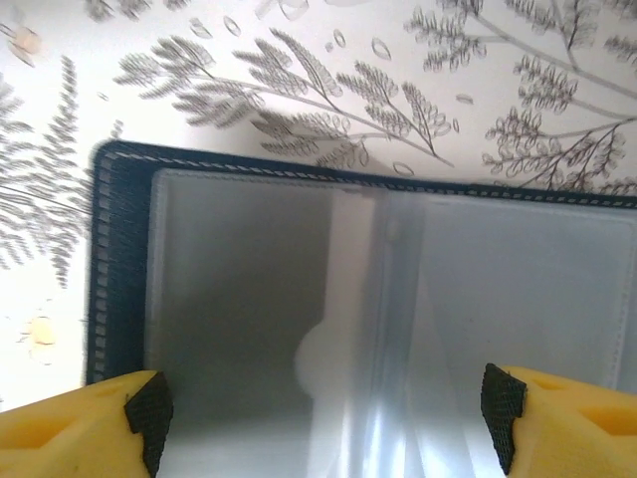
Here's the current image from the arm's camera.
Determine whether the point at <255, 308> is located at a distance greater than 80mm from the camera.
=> yes
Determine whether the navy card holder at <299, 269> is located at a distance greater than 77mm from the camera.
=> yes
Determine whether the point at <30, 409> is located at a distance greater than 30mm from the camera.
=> yes
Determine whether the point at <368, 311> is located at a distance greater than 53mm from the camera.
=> yes
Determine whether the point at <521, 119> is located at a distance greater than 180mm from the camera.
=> no
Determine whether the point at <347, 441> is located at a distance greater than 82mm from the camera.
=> yes
